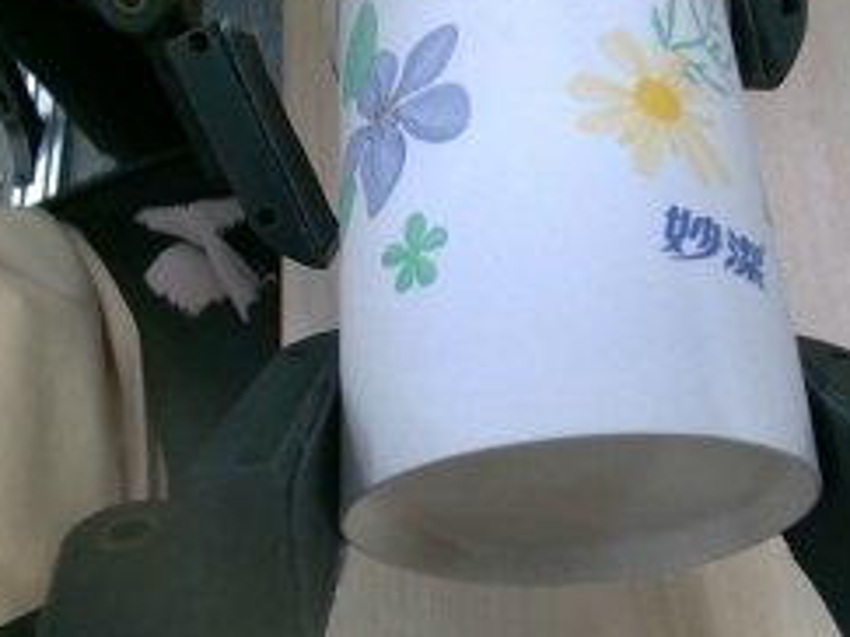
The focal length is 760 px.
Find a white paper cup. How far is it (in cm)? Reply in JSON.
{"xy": [578, 435], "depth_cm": 6.0}
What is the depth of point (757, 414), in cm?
6.6
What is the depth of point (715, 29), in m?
0.081
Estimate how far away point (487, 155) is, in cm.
6.7
